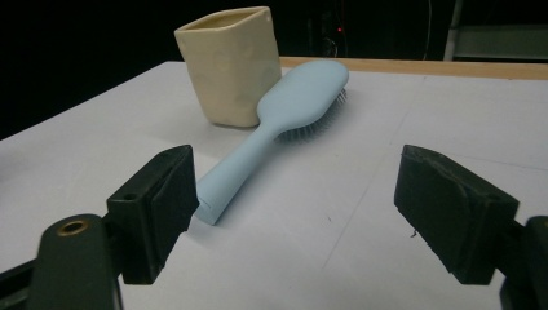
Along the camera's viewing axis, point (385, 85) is 33.1 cm out.
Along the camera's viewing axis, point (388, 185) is 20.5 cm out.
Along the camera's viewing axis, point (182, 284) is 17.2 cm out.
